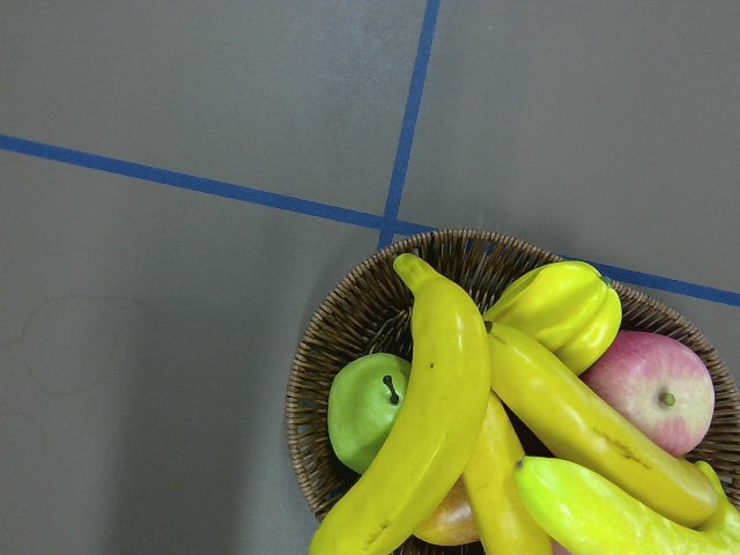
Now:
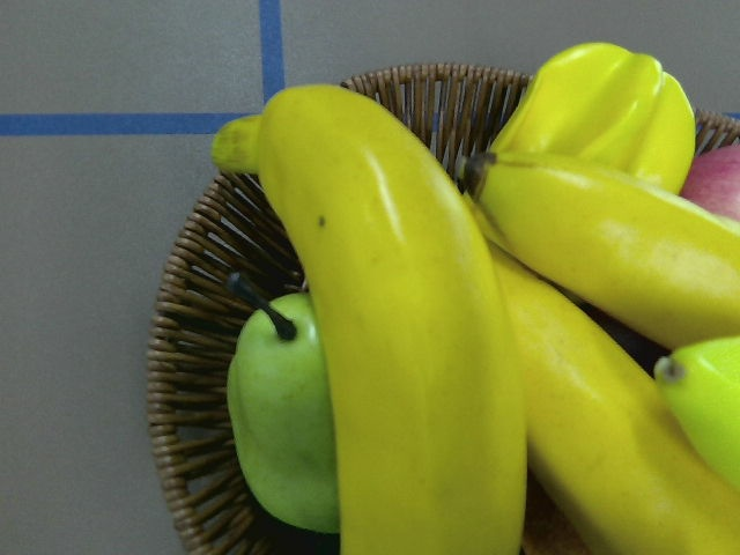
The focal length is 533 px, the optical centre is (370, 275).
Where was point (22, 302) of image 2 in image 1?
[226, 299]
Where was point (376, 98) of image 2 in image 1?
[450, 241]
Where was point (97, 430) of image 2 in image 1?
[251, 379]
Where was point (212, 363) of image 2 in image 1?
[321, 369]
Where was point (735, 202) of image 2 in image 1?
[623, 377]
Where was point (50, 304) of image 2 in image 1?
[240, 304]
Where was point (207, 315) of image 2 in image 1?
[325, 344]
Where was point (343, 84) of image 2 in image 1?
[433, 234]
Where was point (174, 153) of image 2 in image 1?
[324, 230]
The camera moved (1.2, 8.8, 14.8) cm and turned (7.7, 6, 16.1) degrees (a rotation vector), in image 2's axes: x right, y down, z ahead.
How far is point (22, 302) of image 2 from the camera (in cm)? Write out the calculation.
In image 1: (226, 299)
Lens distortion: small
Without the rotation = (226, 299) rotated by (-7.7, -6, -16.1) degrees = (185, 422)
Disparity in x = 185 - 22 = 163 px
Pixels from centre = 185 - 370 = -185 px
Depth = (focal length * move right - pixels from centre * move ahead) / disparity = (533 * 1.2 - (-185) * 14.8) / 163 = (639.6 - (-2738)) / 163 = 3377.6 / 163 = 20.7 cm
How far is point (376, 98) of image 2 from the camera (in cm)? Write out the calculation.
In image 1: (450, 241)
Lens distortion: small
Without the rotation = (450, 241) rotated by (-7.7, -6, -16.1) degrees = (392, 299)
Disparity in y = 299 - 98 = 201 px
Pixels from centre = 299 - 275 = 24 px
Depth = (focal length * move down - pixels from centre * move ahead) / disparity = (533 * 8.8 - 24 * 14.8) / 201 = (4690.4 - 355.2) / 201 = 4335.2 / 201 = 21.6 cm
